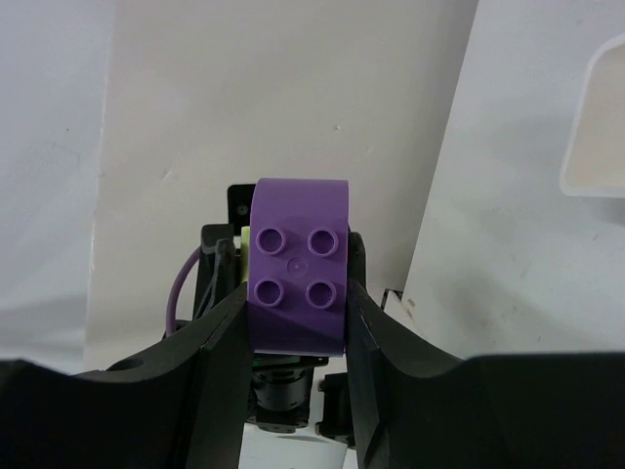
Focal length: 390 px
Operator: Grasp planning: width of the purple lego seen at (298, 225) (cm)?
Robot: Something like 3.1 centimeters.
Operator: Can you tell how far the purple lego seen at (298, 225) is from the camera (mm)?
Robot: I'd say 124 millimeters.
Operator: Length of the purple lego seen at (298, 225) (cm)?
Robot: That's around 5.8 centimeters.
